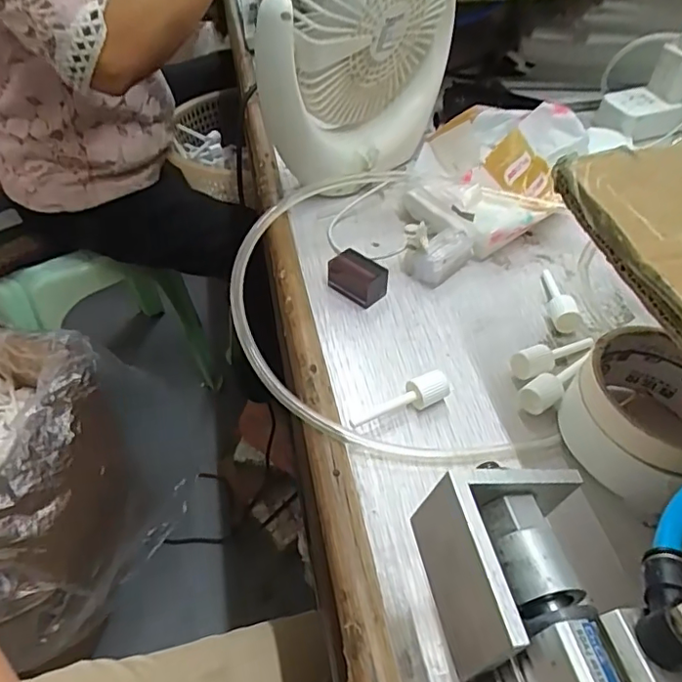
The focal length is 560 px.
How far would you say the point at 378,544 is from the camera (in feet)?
0.929

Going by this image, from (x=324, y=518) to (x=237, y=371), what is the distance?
1.090 meters

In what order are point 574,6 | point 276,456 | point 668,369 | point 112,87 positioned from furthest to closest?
1. point 276,456
2. point 574,6
3. point 112,87
4. point 668,369

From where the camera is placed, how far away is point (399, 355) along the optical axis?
0.372m

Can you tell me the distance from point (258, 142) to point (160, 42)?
15.2 cm

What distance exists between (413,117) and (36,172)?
0.544 metres

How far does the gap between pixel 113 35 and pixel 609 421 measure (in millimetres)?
555

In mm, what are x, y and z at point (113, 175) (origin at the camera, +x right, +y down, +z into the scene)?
(-318, -232, 787)

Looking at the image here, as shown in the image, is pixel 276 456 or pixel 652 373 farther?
pixel 276 456

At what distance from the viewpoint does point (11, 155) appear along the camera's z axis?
2.487 ft

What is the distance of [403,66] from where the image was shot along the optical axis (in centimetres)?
48.3

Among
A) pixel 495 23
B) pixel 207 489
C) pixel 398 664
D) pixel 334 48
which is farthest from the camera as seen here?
pixel 207 489

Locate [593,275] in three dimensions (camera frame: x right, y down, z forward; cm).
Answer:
(19.5, -5.1, 43.4)

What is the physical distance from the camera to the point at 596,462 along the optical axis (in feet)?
1.002

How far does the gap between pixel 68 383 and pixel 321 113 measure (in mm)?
433

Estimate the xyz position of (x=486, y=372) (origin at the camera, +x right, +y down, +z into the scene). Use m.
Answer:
(0.094, 0.021, 0.365)

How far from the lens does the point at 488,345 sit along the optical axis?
1.247 ft

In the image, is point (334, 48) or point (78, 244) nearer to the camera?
point (334, 48)

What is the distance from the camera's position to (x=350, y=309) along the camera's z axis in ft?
1.323

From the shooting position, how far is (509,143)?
45.1 cm

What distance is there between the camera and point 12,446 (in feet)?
1.975

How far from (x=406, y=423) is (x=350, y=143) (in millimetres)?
269

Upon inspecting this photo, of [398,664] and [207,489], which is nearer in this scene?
[398,664]
